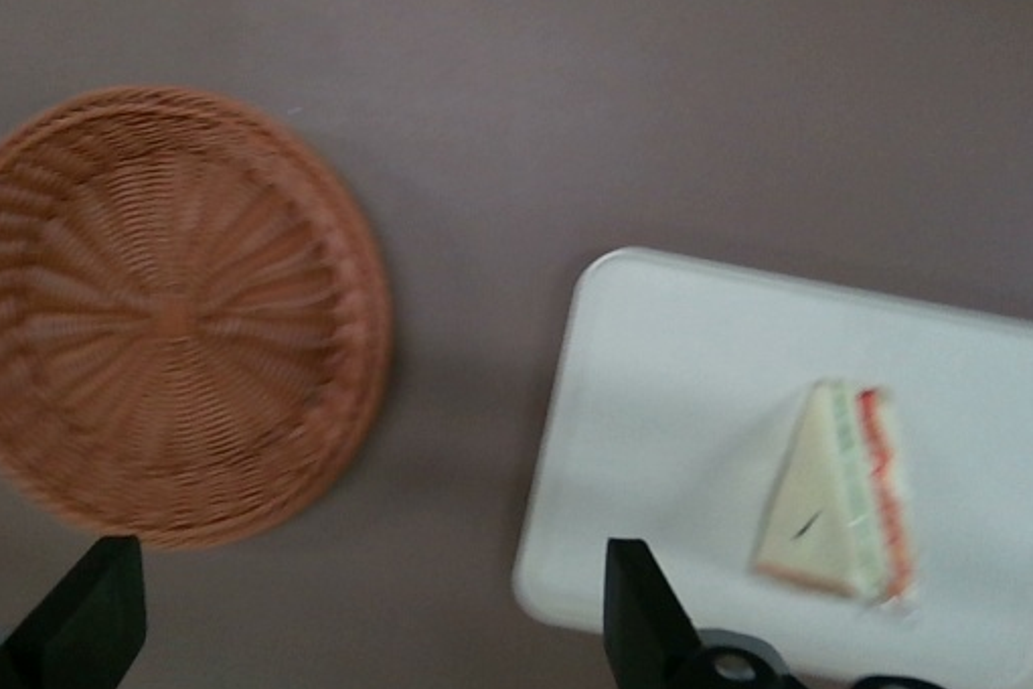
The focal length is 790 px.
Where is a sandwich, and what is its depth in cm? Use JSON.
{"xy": [839, 491], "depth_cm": 53.4}
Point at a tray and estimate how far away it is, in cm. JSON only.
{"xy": [657, 430], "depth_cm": 53.7}
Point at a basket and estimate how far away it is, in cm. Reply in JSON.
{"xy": [161, 317], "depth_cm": 53.3}
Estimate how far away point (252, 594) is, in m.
0.564
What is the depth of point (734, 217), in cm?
52.3
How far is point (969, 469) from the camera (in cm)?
53.1
